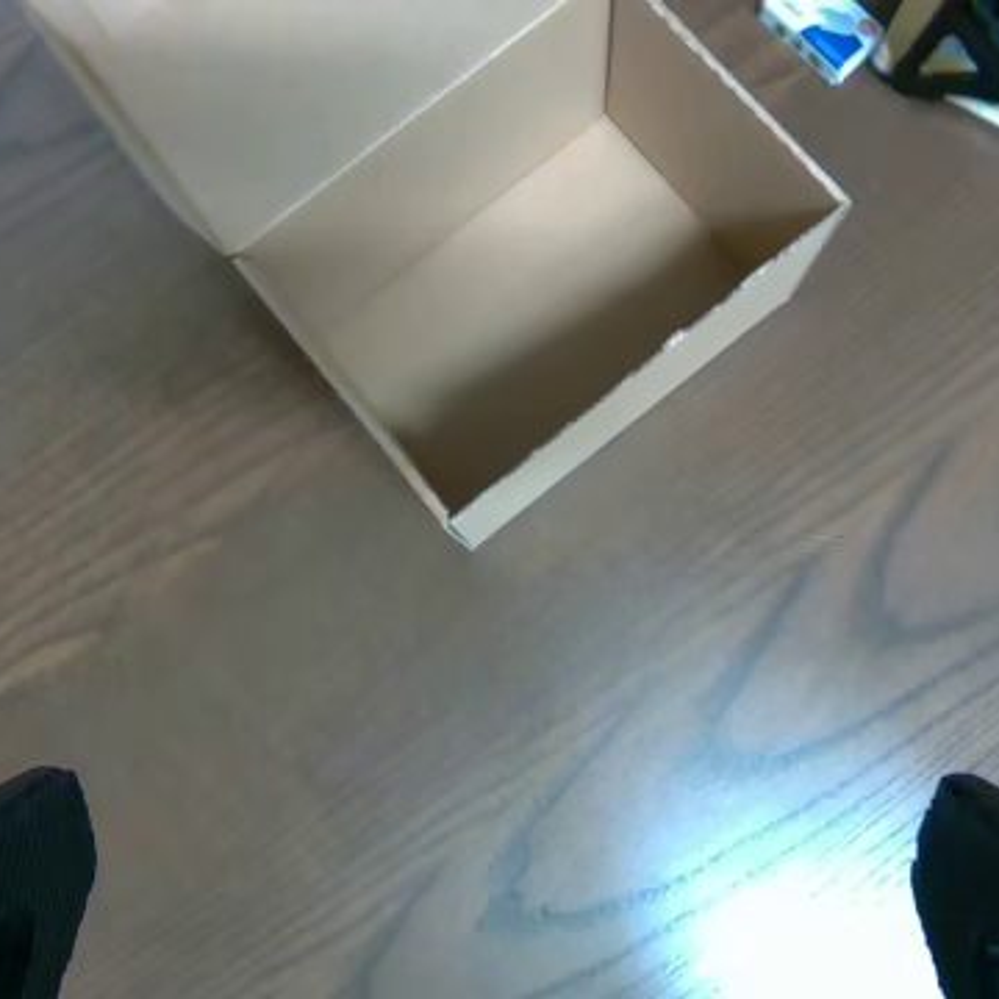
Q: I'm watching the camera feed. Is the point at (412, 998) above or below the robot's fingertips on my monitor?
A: In the shot, the point at (412, 998) is below the robot's fingertips.
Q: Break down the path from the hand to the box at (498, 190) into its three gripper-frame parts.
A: 0.2 centimeters to the right, 1.5 centimeters up and 38.7 centimeters forward, gripper frame.
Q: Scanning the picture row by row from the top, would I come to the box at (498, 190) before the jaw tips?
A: Yes.
